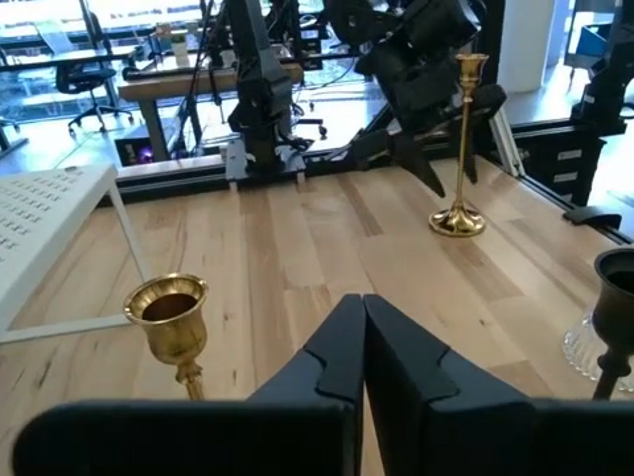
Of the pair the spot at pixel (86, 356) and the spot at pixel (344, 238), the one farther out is the spot at pixel (344, 238).
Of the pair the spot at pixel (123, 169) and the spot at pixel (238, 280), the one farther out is the spot at pixel (123, 169).
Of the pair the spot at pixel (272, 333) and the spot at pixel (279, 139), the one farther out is the spot at pixel (279, 139).
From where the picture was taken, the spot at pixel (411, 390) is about 64 mm away.
